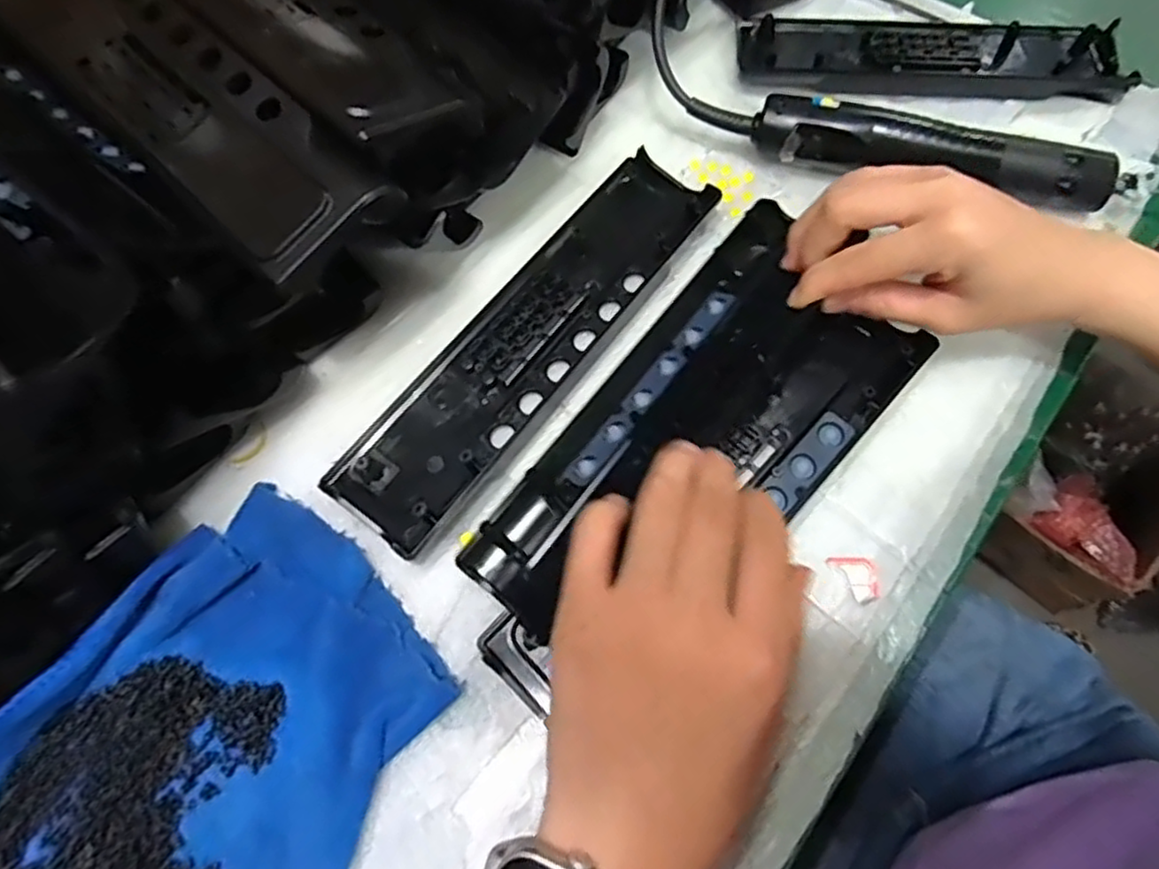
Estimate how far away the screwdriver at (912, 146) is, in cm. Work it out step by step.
Opposite edges: (754, 118), (1118, 186)
Actual span across the line of sight ≈ 21.3 cm
Span in the image = sqrt((1118 - 754)^2 + (186 - 118)^2) = 370 px
Focal length ≈ 700 px
Depth = focal length * actual span / span in the image = 700 * 21.3 / 370 = 40.3 cm
